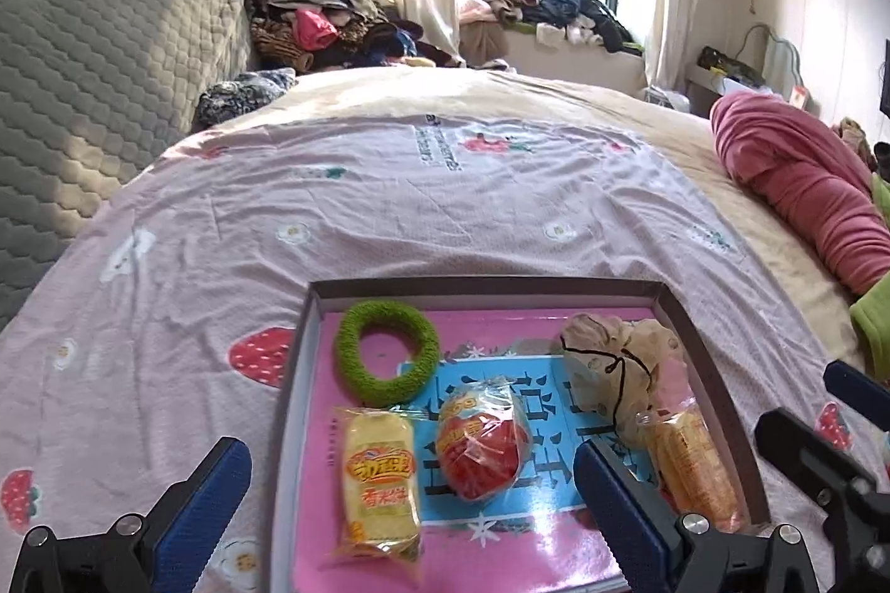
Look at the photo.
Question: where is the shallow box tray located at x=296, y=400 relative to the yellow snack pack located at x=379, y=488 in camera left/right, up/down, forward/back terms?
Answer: left: 5.7 cm; up: 3.6 cm; forward: 4.9 cm

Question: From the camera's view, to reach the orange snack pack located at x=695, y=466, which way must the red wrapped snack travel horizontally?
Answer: right

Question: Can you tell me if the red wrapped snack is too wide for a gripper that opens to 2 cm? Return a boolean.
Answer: true

